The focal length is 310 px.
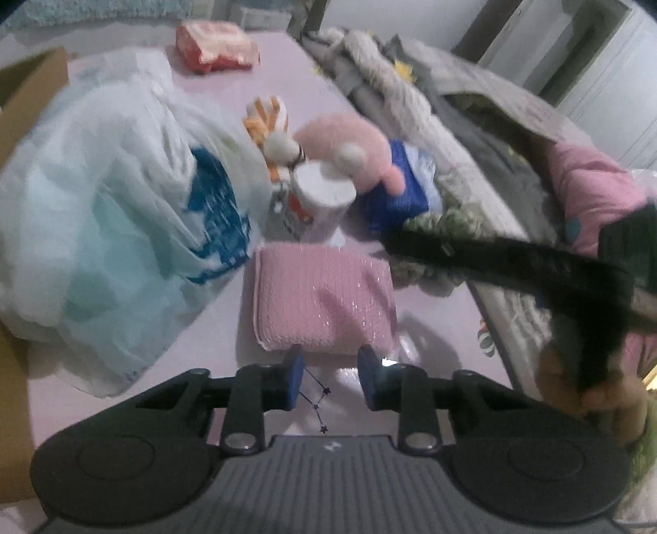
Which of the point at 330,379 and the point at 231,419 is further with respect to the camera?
the point at 330,379

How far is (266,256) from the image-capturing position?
20.3 cm

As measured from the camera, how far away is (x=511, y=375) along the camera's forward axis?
0.875 ft

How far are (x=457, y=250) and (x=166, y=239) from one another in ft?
0.480

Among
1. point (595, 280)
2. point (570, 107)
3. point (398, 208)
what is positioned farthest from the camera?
point (570, 107)

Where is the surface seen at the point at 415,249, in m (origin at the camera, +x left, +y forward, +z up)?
(-0.042, 0.150, 0.015)

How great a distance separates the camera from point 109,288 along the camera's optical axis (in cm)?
12.4

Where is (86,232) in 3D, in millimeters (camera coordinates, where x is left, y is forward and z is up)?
(118, 112, 22)

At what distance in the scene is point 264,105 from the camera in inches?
10.32

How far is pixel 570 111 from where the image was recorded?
4.269ft

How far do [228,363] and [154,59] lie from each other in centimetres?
22.3

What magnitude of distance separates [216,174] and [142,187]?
47mm

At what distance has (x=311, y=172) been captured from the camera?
21.9cm

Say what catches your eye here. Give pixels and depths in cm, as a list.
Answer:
- pale bench [444, 328]: 26.7 cm
- white cup [322, 201]: 20.7 cm
- white plastic bag [110, 222]: 12.3 cm
- pink plush toy [349, 148]: 23.5 cm
- red packet [214, 44]: 33.2 cm

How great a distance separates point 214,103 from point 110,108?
8.1 cm

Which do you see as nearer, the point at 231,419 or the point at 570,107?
the point at 231,419

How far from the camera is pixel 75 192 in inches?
4.01

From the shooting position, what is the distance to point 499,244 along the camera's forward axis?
120 millimetres
